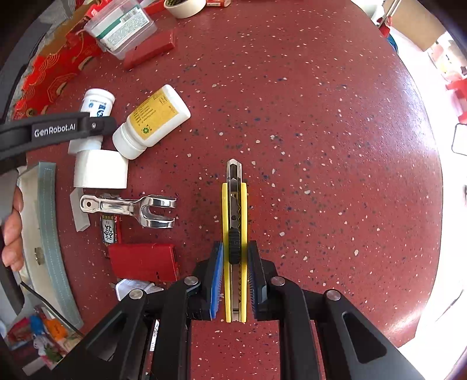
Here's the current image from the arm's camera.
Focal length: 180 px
(1) If you reflected this image in a mirror held along its side edge, would the reflection show the tape roll seen at column 98, row 169 to the left or right of the yellow utility knife seen at column 234, row 189?
A) left
B) right
Solution: B
(2) Sliding the tape roll seen at column 98, row 169 straight sideways out of the frame, which way is the shorter trip, right or left?
A) right
B) left
Solution: B
